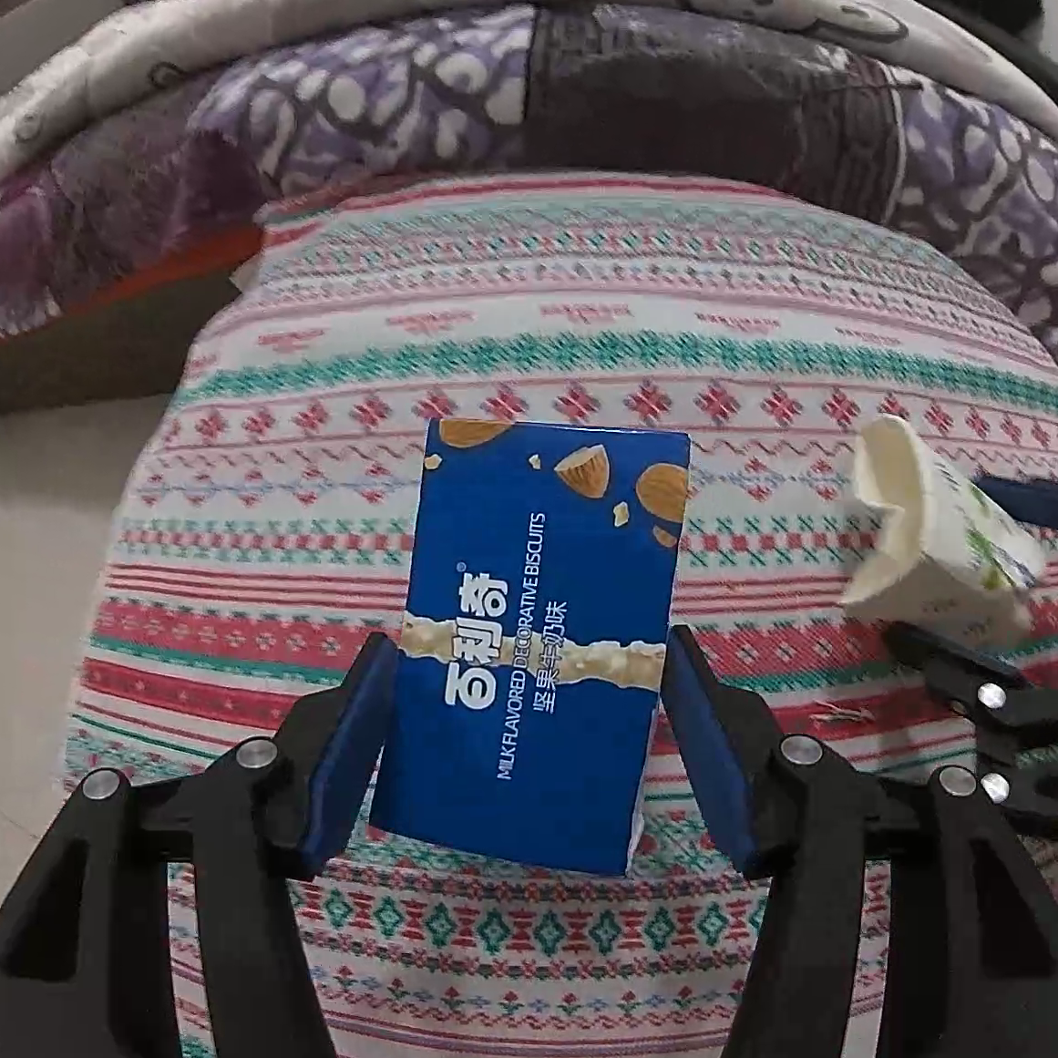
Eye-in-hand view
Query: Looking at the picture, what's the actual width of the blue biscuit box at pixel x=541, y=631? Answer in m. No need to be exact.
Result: My estimate is 0.05 metres.
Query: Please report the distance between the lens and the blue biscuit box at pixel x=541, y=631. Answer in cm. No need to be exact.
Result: 10 centimetres.
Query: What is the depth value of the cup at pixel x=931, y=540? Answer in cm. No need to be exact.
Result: Approximately 14 centimetres.
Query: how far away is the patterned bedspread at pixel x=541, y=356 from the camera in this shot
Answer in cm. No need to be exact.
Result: About 23 centimetres.
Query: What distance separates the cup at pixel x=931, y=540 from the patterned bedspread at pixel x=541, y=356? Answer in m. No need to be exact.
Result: 0.17 metres
